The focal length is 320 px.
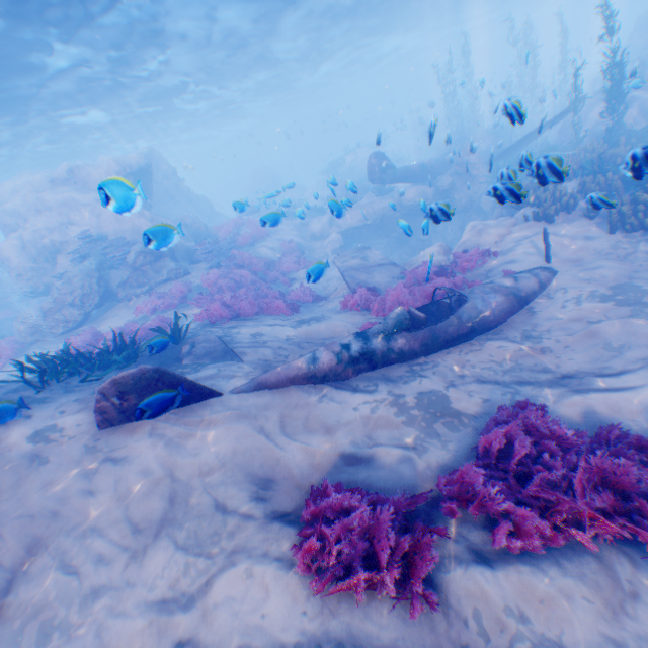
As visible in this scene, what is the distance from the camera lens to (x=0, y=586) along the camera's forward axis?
3768 mm

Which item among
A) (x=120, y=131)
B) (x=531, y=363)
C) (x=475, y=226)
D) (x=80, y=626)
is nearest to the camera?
(x=80, y=626)

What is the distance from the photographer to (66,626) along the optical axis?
340 centimetres

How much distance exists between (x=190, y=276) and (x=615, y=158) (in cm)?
1709

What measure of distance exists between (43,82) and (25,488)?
74.1ft

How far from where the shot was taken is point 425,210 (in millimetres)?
6723

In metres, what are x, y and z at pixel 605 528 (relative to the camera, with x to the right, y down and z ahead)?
(2.89, 2.09, 3.33)

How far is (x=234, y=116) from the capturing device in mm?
44781

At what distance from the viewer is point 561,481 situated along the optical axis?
3703 mm

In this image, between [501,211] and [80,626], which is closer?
[80,626]

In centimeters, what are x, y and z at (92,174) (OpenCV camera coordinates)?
(-1420, -917, 1989)

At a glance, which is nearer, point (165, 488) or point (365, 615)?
point (365, 615)

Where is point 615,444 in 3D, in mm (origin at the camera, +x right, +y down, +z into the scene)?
(3550, 1476, 3951)

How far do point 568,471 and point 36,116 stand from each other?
31.2 m

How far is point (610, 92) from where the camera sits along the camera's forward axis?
41.4ft

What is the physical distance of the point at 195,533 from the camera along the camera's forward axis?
3.91 m

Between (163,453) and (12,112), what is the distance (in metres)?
25.9

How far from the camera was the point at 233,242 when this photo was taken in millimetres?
18938

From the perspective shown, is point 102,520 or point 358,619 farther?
point 102,520

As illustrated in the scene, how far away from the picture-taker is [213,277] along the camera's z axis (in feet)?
47.4

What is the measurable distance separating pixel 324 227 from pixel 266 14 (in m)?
13.0

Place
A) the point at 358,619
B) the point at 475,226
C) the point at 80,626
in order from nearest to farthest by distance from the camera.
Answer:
the point at 358,619, the point at 80,626, the point at 475,226

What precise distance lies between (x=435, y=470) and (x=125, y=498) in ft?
13.8
